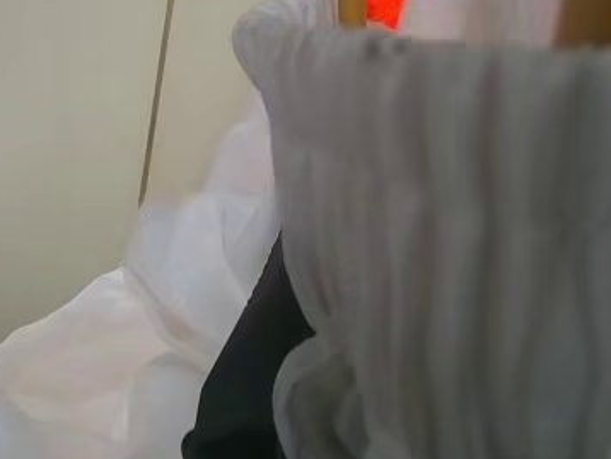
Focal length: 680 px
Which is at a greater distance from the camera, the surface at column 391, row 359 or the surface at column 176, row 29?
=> the surface at column 176, row 29
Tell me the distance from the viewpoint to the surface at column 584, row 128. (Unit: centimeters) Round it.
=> 6 cm
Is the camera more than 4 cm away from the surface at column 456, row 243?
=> yes
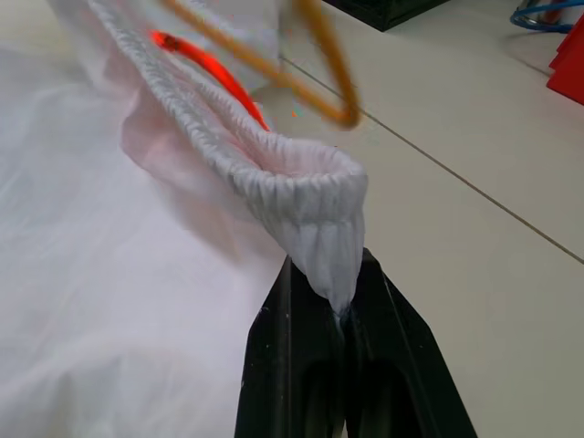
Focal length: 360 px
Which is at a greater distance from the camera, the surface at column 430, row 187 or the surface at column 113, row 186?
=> the surface at column 430, row 187
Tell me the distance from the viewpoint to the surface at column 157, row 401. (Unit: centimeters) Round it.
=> 13 cm
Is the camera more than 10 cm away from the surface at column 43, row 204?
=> yes
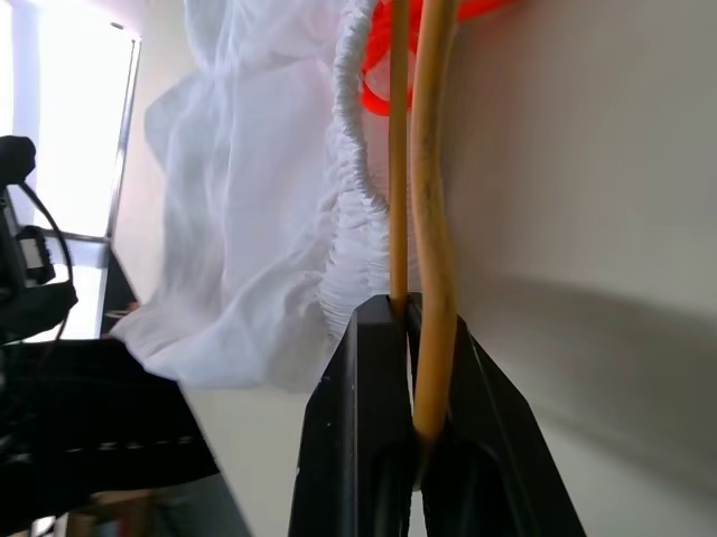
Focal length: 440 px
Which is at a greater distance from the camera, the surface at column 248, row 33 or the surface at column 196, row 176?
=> the surface at column 196, row 176
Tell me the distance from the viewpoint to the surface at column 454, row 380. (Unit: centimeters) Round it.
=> 7 cm
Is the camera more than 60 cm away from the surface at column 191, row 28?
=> no
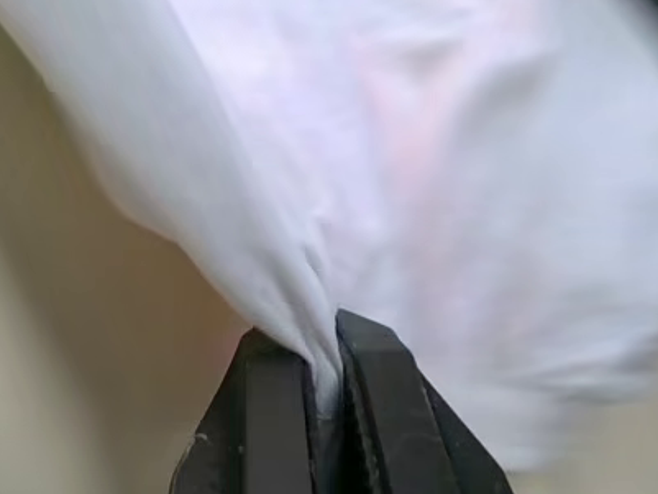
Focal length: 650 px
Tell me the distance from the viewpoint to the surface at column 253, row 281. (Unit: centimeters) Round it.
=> 8 cm
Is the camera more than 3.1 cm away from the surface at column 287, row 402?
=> yes
